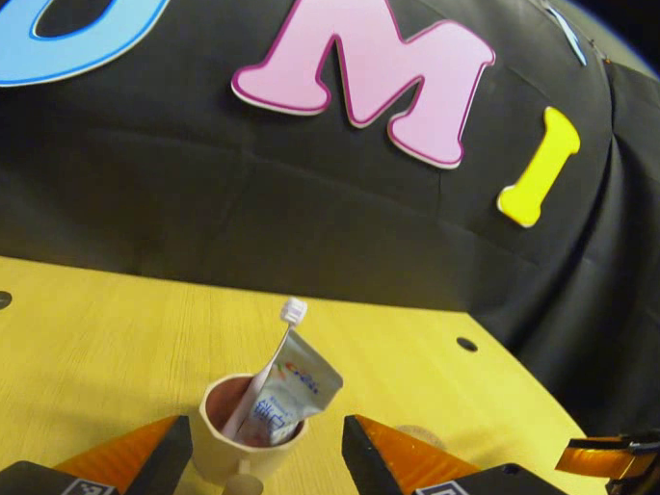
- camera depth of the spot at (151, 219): 36.7 cm
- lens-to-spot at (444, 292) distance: 64.6 cm
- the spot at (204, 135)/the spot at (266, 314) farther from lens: The spot at (266, 314)
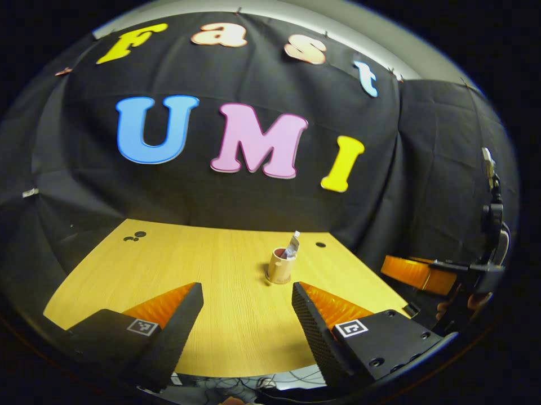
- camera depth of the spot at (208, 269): 54.6 cm
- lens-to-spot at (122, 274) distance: 37.4 cm
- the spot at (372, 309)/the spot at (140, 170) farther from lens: The spot at (140, 170)
